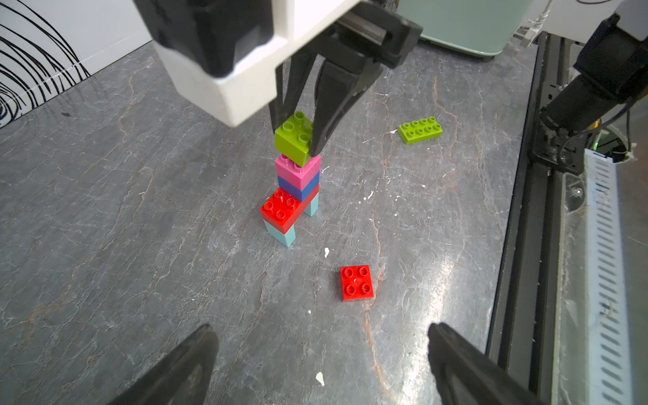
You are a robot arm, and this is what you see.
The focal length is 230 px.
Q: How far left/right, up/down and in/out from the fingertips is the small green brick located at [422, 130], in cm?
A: right: 16 cm, up: 2 cm, forward: 30 cm
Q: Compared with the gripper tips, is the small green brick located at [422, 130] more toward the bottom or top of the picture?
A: top
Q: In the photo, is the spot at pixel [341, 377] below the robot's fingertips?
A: yes
